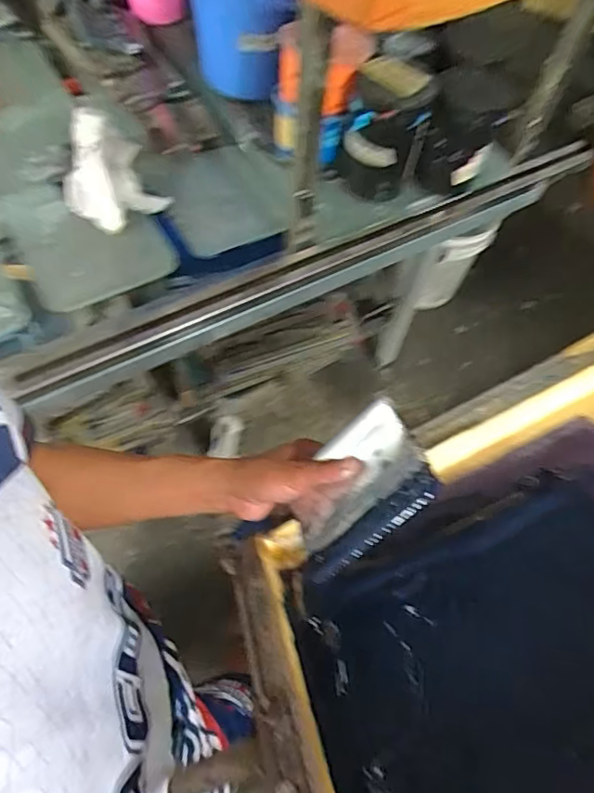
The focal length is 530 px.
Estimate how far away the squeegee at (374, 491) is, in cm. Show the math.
Edges: (304, 572), (433, 472)
Actual span ≈ 13.8 cm
Apparent span = sqrt((433 - 304)^2 + (572 - 472)^2) = 163 px
Distance = focal length * actual span / apparent span = 530 * 13.8 / 163 = 44.9 cm
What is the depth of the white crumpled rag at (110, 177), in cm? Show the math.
Edges: (79, 105), (144, 214)
Actual span ≈ 19.3 cm
Apparent span = sqrt((144 - 79)^2 + (214 - 105)^2) = 127 px
Distance = focal length * actual span / apparent span = 530 * 19.3 / 127 = 80.5 cm
